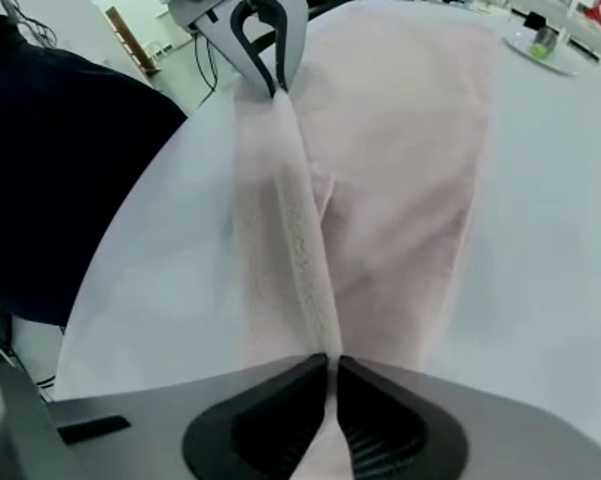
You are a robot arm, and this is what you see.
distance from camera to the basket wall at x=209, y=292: not in view
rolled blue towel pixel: not visible
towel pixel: x=405, y=141
